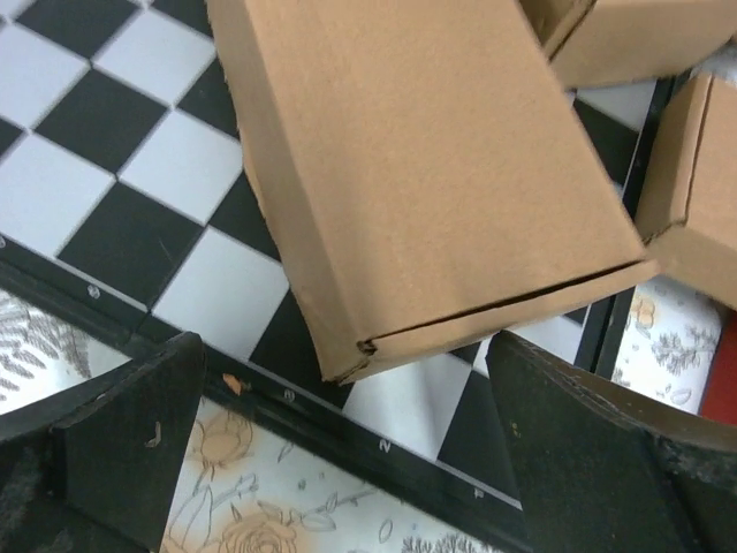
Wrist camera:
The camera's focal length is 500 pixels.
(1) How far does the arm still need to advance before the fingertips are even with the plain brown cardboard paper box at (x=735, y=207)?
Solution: 2.4 inches
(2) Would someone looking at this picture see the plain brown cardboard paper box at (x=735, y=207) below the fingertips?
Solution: no
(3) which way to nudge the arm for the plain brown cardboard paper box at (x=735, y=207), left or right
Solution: right
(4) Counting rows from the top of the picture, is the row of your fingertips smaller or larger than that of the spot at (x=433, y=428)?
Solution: smaller
